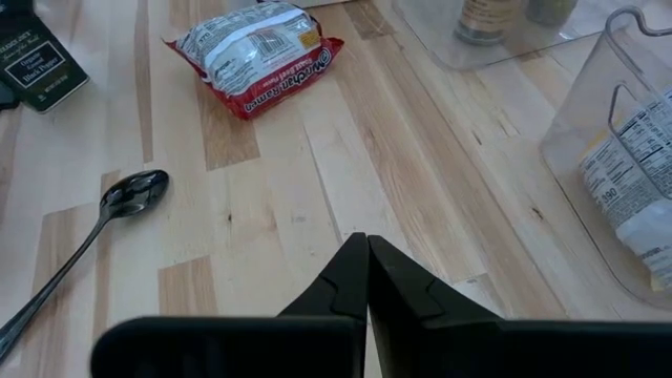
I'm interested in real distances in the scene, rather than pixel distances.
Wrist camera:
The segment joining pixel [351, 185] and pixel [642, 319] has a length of 21.0 centimeters.
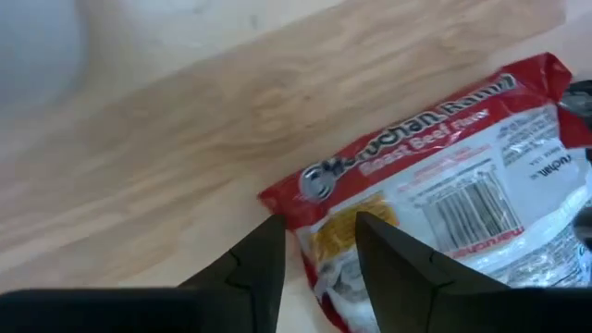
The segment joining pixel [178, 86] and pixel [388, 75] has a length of 8.7 centimeters.
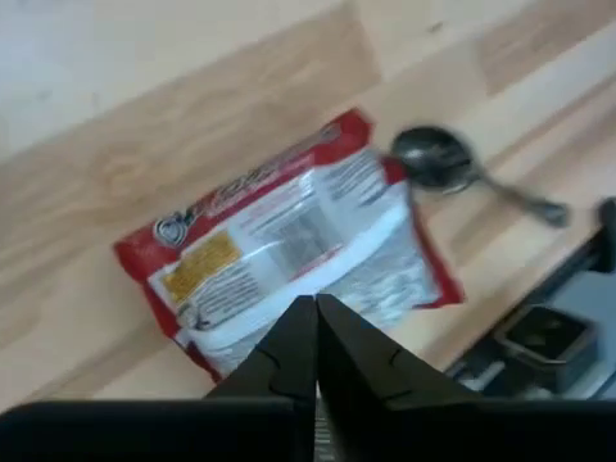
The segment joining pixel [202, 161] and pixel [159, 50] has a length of 5.2 centimeters.
